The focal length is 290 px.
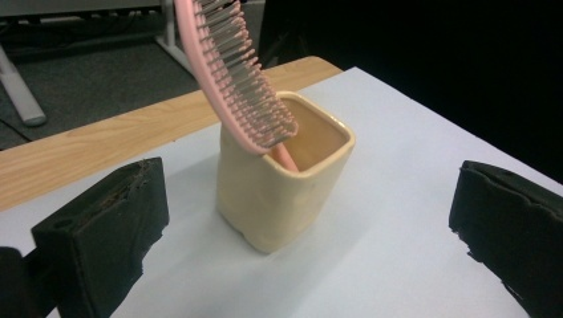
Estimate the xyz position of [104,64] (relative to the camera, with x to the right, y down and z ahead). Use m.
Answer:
(-0.889, -0.478, 1.434)

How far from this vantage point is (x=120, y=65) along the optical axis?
1.450 meters

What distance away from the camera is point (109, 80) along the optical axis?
1.357m

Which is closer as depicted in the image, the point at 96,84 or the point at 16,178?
the point at 16,178

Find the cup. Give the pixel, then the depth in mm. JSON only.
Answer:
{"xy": [282, 192], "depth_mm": 191}

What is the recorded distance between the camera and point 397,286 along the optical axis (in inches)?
10.23

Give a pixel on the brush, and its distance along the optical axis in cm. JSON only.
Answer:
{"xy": [234, 76], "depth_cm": 14.4}

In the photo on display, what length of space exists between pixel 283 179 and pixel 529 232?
131mm

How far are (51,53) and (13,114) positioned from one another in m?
0.473

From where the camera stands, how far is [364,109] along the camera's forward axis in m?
0.463

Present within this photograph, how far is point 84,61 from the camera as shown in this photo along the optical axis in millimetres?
1411

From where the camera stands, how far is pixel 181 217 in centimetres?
26.4

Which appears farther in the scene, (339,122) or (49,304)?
(339,122)

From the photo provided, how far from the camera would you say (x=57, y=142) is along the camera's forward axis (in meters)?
0.320

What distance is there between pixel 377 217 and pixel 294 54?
1349mm

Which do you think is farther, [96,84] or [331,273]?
[96,84]

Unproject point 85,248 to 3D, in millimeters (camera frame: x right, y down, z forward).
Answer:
(-38, 18, 56)

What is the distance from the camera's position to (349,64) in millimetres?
1352

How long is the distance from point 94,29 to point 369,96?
176.3cm
